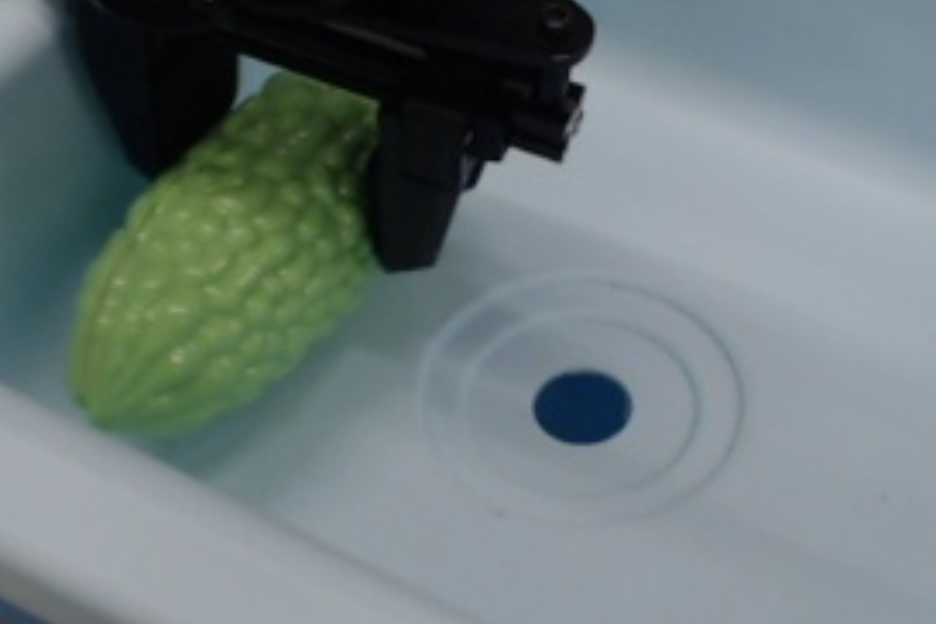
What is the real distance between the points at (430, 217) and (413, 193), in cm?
0.6
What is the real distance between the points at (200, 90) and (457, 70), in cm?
7.0
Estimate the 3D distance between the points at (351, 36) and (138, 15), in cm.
3.6
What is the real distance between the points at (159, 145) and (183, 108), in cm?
0.9
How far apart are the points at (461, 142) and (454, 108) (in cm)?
0.7
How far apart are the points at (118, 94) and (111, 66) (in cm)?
0.8
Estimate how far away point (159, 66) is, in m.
0.366
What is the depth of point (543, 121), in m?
0.343
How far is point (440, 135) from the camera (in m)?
0.340
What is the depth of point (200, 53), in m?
0.383
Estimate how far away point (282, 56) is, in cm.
35.7
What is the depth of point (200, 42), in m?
0.381
